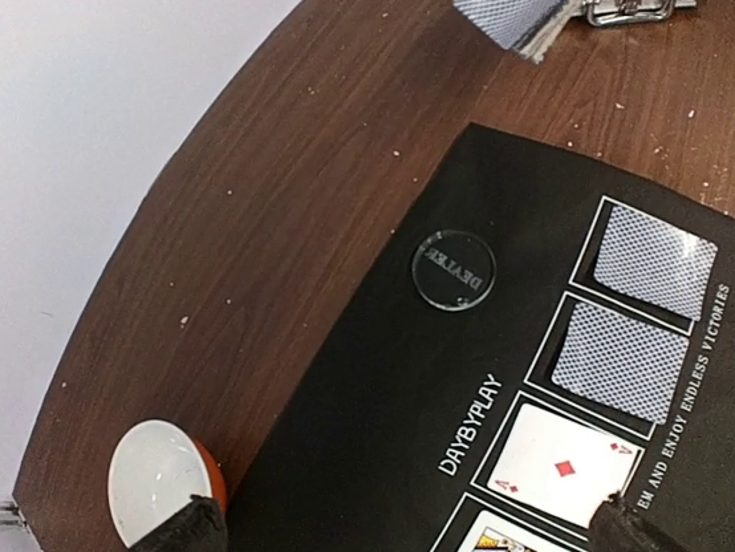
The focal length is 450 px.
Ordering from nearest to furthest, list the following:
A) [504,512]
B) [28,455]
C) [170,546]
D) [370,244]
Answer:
1. [170,546]
2. [504,512]
3. [370,244]
4. [28,455]

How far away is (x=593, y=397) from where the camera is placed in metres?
0.256

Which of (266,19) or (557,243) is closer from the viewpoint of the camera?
(557,243)

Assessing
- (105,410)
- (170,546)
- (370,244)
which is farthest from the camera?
(105,410)

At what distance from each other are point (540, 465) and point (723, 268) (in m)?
0.196

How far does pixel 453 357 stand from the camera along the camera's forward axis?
0.986ft

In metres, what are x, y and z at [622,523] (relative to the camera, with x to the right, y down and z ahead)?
(0.051, 0.050, 0.070)

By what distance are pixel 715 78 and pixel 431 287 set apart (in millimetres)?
349

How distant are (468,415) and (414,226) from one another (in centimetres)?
15.1

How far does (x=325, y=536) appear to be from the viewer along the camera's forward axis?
0.280m

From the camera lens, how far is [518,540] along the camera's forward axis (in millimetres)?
239

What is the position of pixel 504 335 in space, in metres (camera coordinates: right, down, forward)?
(0.094, 0.040, 0.294)

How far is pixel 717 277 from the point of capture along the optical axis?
0.251 meters

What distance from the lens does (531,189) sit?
31.9 cm

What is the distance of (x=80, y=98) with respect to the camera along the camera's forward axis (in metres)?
0.394

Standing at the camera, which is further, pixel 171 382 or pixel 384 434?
pixel 171 382

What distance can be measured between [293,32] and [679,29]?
0.465 metres

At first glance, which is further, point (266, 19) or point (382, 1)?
point (266, 19)

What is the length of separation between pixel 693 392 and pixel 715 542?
0.106 meters

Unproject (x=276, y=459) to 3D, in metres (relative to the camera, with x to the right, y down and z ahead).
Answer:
(-0.071, 0.139, 0.316)

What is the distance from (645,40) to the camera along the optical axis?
1.147ft

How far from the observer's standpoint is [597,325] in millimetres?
272

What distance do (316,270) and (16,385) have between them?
41.9 centimetres
